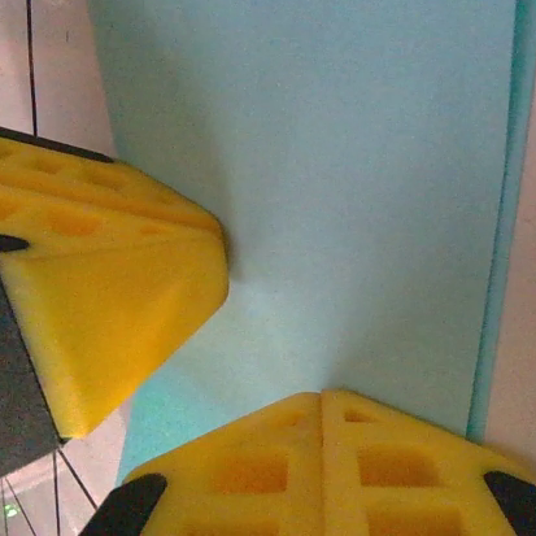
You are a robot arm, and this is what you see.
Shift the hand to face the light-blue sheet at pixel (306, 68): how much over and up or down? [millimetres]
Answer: The planar move that aligns the end effector with the light-blue sheet at pixel (306, 68) is 3 millimeters to the left and 59 millimeters up.
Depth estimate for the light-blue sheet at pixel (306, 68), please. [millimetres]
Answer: Measured from the camera, the light-blue sheet at pixel (306, 68) is 79 millimeters away.
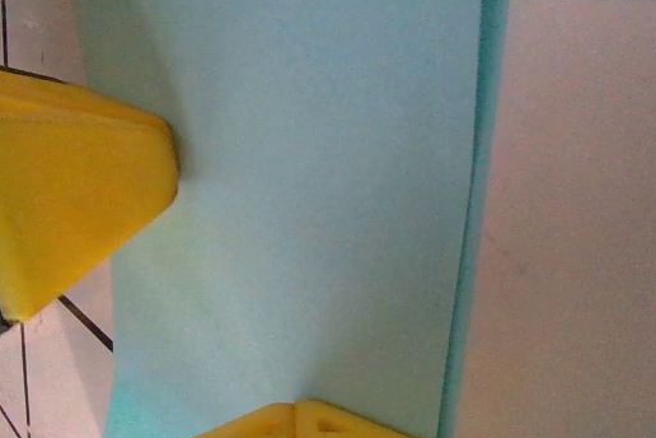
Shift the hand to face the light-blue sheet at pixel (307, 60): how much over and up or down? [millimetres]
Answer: The planar move that aligns the end effector with the light-blue sheet at pixel (307, 60) is 1 millimeter to the right and 64 millimeters up.
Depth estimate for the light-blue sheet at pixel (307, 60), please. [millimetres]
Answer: Measured from the camera, the light-blue sheet at pixel (307, 60) is 71 millimeters away.
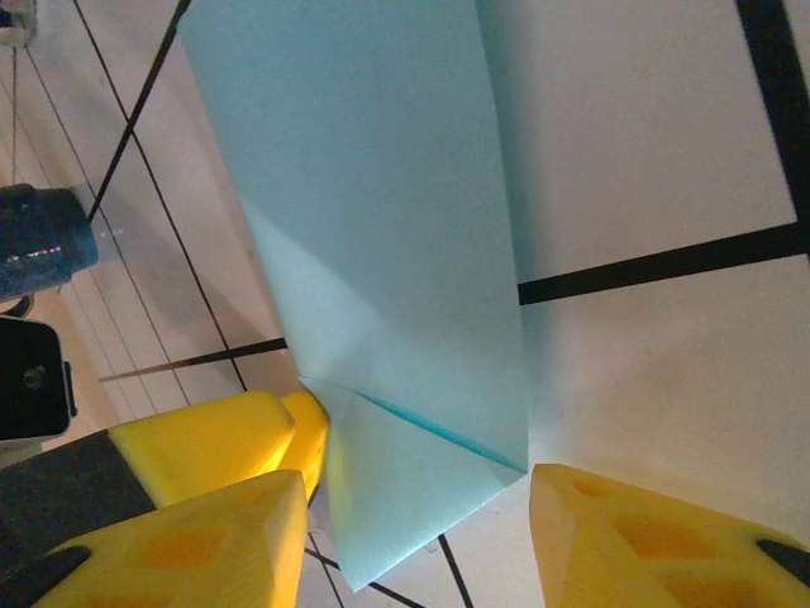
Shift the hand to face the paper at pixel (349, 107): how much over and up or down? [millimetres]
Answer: The planar move that aligns the end effector with the paper at pixel (349, 107) is 14 millimeters to the left and 64 millimeters up.
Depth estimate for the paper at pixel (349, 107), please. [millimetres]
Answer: Measured from the camera, the paper at pixel (349, 107) is 105 millimeters away.
